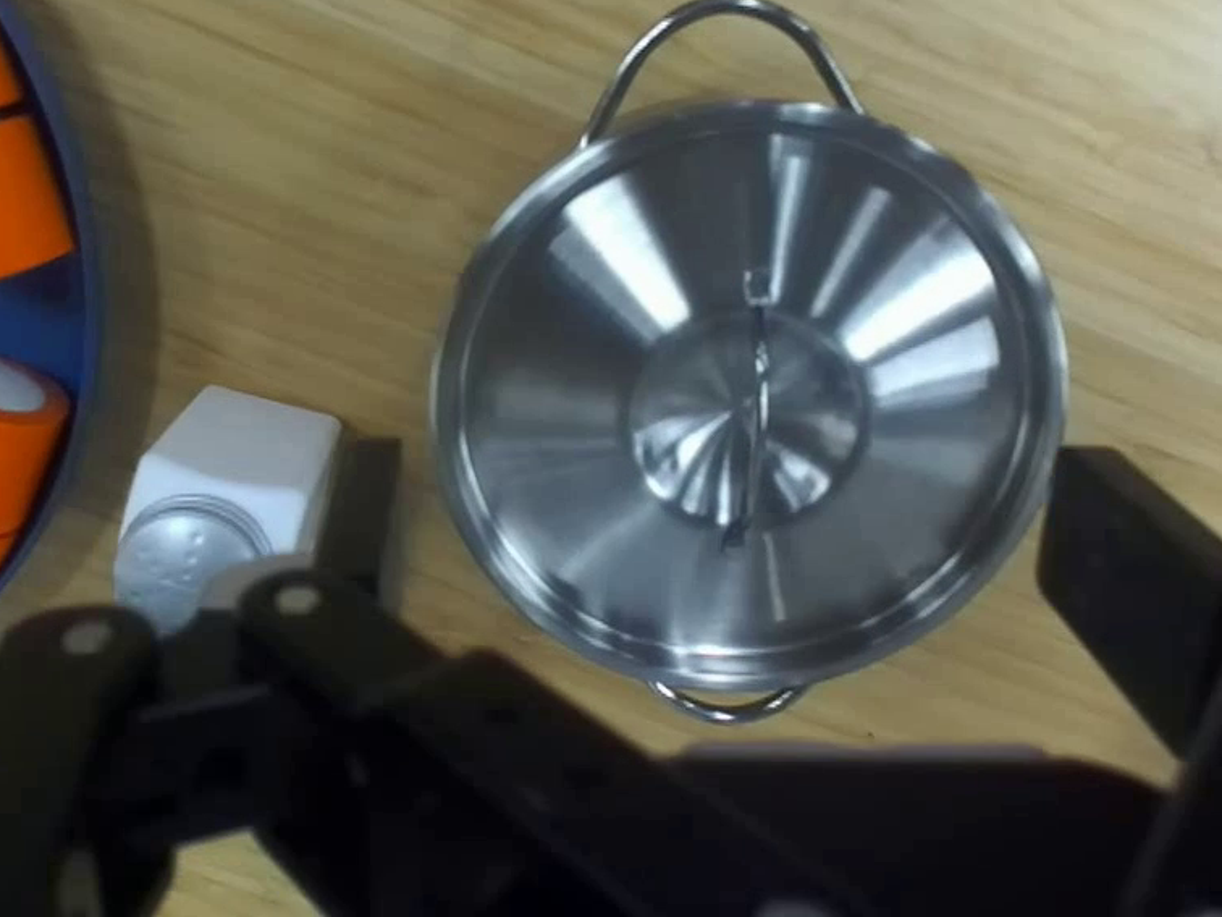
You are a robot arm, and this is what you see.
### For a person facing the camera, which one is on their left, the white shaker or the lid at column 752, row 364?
The lid.

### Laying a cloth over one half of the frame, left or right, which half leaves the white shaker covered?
Left.

